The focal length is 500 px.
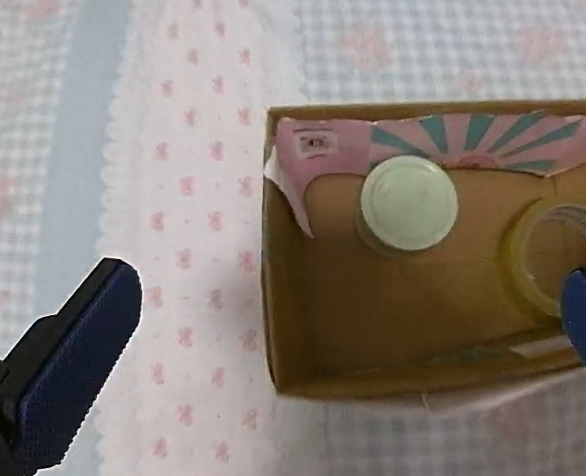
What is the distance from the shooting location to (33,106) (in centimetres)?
45.3

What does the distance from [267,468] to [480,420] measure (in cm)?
16.0

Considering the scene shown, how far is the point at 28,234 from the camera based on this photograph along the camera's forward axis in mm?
416

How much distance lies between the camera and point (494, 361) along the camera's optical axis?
0.937ft

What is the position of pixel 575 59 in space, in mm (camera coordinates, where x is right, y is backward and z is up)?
(272, -403, 163)

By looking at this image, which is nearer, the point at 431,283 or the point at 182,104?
the point at 431,283

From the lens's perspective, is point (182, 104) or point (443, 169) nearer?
point (443, 169)

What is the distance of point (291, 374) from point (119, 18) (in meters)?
0.400

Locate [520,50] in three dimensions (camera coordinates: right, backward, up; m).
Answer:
(0.215, -0.411, 0.172)

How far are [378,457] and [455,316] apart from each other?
0.122 meters

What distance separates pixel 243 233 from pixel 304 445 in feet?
0.558

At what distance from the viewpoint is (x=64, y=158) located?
1.420ft

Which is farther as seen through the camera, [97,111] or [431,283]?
[97,111]

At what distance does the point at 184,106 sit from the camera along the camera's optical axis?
0.432m

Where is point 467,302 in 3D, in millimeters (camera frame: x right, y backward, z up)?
(130, -361, -52)

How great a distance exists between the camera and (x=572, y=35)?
0.409m

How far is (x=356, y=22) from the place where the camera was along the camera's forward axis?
17.22 inches

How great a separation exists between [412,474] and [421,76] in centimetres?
33.3

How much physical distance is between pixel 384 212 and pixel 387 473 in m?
0.194

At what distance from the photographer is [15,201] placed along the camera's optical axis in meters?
0.428

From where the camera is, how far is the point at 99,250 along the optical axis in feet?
1.327
